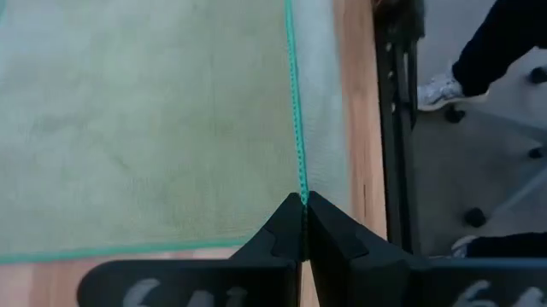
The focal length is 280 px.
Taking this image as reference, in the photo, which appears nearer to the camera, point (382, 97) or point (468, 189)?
point (382, 97)

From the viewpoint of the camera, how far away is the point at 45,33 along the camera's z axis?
0.222m

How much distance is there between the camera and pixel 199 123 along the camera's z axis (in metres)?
0.202

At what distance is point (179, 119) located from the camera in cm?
20.3

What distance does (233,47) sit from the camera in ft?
0.711

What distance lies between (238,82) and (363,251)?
0.174 meters

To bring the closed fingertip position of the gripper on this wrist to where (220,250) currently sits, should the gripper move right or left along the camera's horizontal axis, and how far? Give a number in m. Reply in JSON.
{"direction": "left", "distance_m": 0.046}

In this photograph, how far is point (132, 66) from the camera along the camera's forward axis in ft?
0.702

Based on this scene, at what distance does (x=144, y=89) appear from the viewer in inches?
8.23

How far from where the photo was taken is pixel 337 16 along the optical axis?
222 millimetres

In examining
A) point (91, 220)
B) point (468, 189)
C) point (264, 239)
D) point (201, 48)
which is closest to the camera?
point (264, 239)

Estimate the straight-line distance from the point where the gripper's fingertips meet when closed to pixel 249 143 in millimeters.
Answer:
97

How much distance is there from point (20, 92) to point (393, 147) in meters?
0.283

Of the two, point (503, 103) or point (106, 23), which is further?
point (503, 103)

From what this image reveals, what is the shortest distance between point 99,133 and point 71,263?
3.54 inches

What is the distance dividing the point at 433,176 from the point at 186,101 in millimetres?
960

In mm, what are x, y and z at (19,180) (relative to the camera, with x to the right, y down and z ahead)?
(-182, 17, 194)

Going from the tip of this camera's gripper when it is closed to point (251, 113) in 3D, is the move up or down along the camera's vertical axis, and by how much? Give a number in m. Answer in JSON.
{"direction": "up", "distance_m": 0.050}

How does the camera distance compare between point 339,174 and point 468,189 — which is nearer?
point 339,174

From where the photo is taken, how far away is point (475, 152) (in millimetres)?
964

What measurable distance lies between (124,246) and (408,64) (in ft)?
0.781

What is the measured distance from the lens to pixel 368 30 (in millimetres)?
219

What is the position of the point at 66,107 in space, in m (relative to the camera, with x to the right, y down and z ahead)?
(-0.158, -0.037, 0.207)

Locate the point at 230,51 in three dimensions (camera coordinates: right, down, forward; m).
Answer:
(-0.036, -0.082, 0.216)

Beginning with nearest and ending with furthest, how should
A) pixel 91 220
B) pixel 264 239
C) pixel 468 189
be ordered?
pixel 264 239 → pixel 91 220 → pixel 468 189

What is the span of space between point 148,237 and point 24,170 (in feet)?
0.344

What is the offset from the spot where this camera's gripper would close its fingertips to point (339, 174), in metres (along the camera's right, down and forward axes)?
(0.034, -0.007, 0.082)
